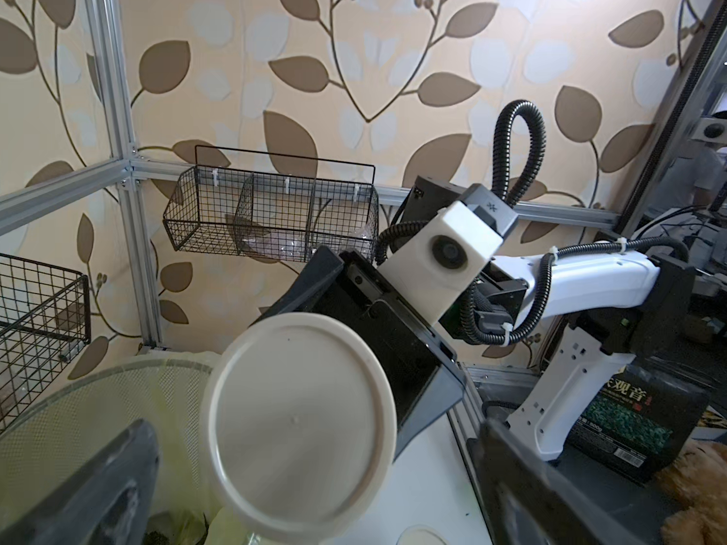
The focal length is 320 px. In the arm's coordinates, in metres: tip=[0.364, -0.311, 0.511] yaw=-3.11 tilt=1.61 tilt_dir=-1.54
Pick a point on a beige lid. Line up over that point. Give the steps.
Beige lid: at (297, 402)
Going straight down, the gripper lands at: (310, 536)
Gap right in the image ≈ -0.007 m
Gap up in the image ≈ 0.032 m
Image right, in the arm's axes = (cos(yaw), sin(yaw)) = (cos(-3.11), sin(-3.11)) = (-1.000, -0.032)
Image up, in the arm's axes = (-sin(yaw), cos(yaw)) = (0.032, -1.000)
Move = gap right × image right + gap up × image up = -0.007 × (-1.000, -0.032) + 0.032 × (0.032, -1.000) = (0.008, -0.032) m
Target = tip + move = (0.364, -0.311) + (0.008, -0.032) = (0.372, -0.343) m
Distance to move = √(0.008² + (-0.032)²) = 0.033 m
Lined up to begin with (within 0.02 m)? 0.033 ≥ 0.02, so no
